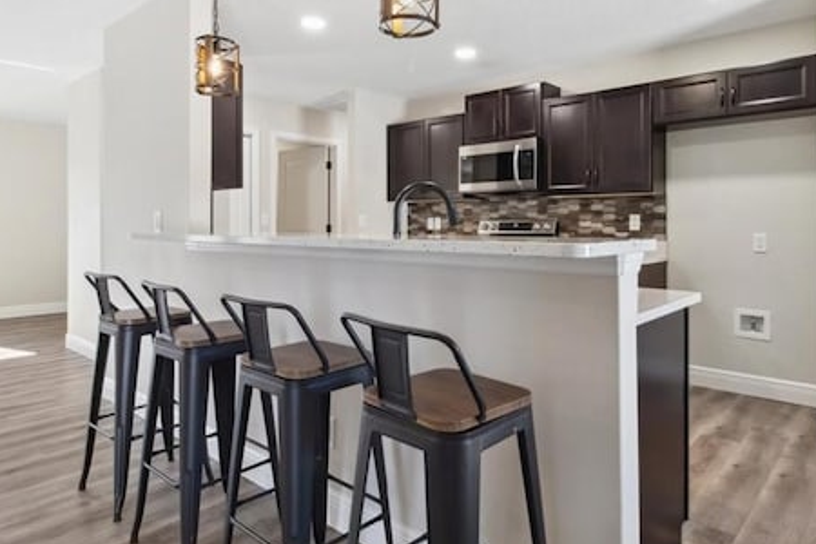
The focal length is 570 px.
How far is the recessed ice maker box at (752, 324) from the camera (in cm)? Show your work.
Edges: (734, 323), (771, 323)
True size ≈ 24.9 cm
Apparent size = 771 − 734 = 37 px
Distance from the camera = focal length × true size / apparent size = 570 × 24.9 / 37 = 383.6 cm
